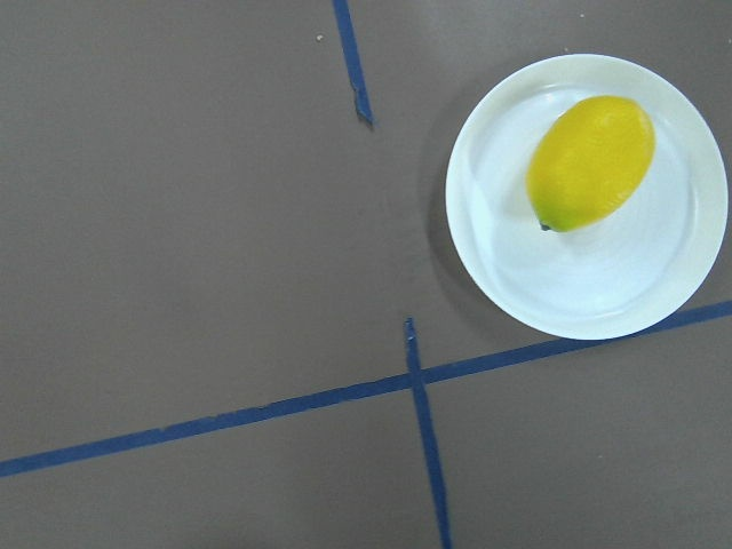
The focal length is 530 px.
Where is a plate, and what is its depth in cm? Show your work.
Position in the image: (601, 280)
Edge pixels: (586, 54), (586, 339)
Span in pixels = 339 − 54 = 285 px
Physical span ≈ 18.8 cm
Distance from the camera = focal length × physical span ÷ span in pixels = 530 × 18.8 ÷ 285 = 35.0 cm
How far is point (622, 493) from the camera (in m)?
0.352
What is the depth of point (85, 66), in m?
0.355
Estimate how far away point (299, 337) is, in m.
0.351
